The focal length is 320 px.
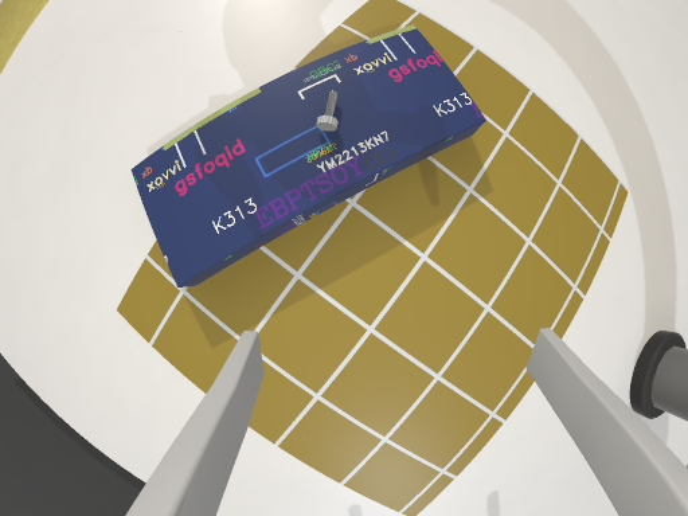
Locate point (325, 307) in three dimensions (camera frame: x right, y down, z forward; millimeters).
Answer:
(-12, 31, 203)

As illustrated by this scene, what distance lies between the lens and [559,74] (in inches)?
8.39

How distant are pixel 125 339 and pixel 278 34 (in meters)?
0.266

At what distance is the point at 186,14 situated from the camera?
211mm

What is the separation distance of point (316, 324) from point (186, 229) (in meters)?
0.101

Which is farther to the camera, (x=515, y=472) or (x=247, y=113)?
(x=515, y=472)

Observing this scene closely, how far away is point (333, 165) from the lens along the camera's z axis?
7.00 inches

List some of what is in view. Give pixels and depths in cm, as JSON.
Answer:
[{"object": "bolt", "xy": [328, 120], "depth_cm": 16.7}, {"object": "box", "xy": [293, 159], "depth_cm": 17.8}]

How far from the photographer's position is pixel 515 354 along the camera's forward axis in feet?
0.668

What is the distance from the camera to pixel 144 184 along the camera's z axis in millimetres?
176

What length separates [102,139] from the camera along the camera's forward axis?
0.674ft

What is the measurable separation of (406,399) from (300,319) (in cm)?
9.1

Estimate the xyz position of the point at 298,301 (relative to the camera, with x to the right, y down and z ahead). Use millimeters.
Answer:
(-29, 28, 203)

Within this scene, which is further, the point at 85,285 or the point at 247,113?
the point at 85,285

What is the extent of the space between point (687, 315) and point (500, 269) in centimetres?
28.1

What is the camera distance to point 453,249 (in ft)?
0.675

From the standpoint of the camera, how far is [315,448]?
0.200m

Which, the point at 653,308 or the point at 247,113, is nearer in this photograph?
the point at 247,113
